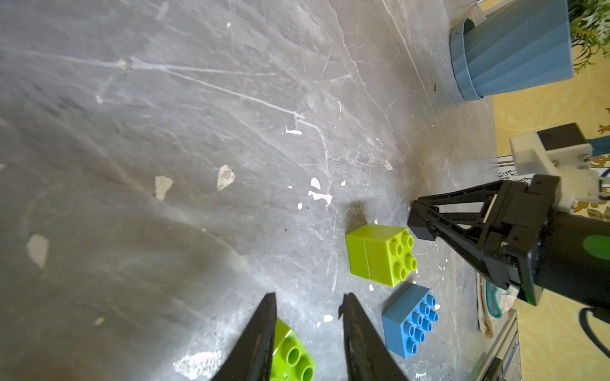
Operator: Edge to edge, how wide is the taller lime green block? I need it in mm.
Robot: 48 mm
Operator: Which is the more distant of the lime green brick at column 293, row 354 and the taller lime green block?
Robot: The taller lime green block
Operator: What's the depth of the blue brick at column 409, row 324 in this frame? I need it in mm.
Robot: 190 mm
